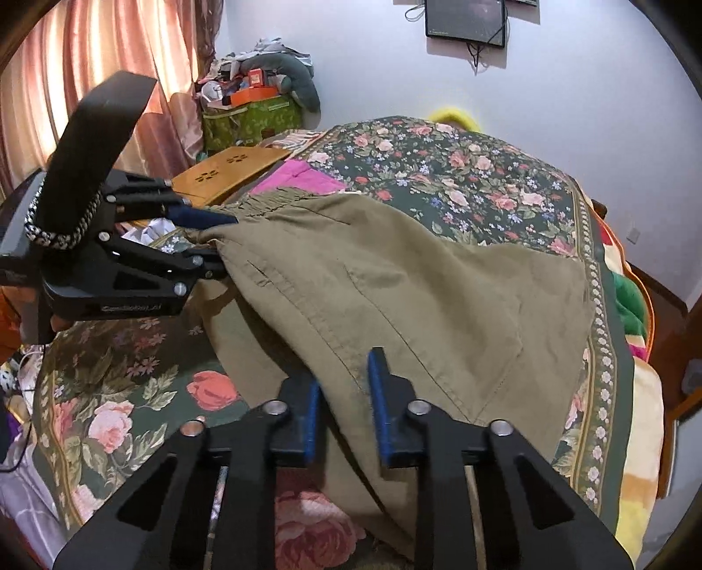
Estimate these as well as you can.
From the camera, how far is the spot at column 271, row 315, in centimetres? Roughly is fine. 13 centimetres.
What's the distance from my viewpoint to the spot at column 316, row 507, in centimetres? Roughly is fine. 9 centimetres.
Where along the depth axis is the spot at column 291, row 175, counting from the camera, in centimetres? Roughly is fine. 55 centimetres.
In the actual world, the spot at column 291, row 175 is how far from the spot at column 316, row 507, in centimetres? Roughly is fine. 58 centimetres.
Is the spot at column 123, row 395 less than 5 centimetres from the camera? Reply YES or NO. NO.
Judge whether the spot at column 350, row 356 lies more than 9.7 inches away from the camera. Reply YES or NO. NO.
